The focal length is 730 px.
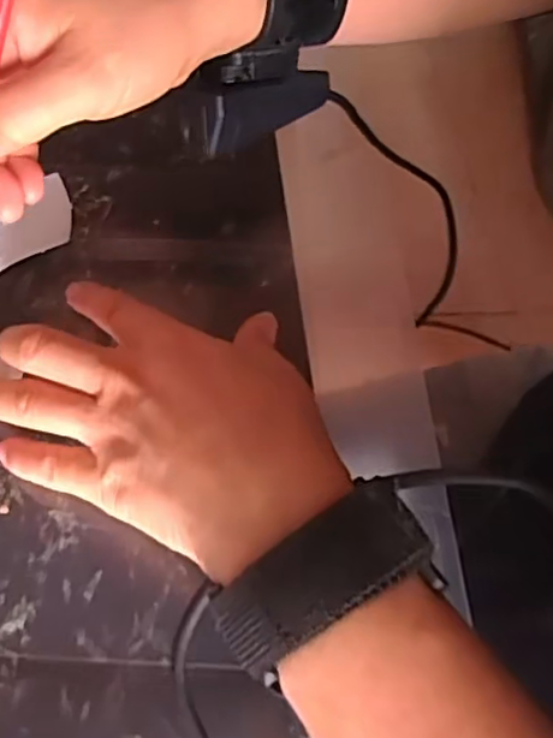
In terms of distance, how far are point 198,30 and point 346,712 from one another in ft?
0.659

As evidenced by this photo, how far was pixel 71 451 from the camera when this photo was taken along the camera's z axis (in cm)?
27.7

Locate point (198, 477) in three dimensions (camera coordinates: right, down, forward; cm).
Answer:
(-2.6, 3.1, 23.9)

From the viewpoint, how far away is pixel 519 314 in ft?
3.999

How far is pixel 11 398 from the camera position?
10.89 inches

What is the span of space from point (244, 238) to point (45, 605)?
0.178 m

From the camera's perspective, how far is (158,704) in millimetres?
285

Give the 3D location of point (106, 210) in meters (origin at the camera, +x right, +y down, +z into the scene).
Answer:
(-0.085, -0.079, 0.349)

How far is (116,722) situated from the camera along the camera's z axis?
0.922 ft

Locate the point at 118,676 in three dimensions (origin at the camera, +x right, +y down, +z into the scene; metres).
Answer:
(-0.059, 0.104, 0.287)

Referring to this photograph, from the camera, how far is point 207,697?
0.288 metres

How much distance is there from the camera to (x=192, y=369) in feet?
0.852

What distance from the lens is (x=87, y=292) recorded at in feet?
1.063

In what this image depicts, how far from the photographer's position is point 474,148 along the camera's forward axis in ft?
4.031

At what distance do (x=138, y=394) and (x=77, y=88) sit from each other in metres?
0.108
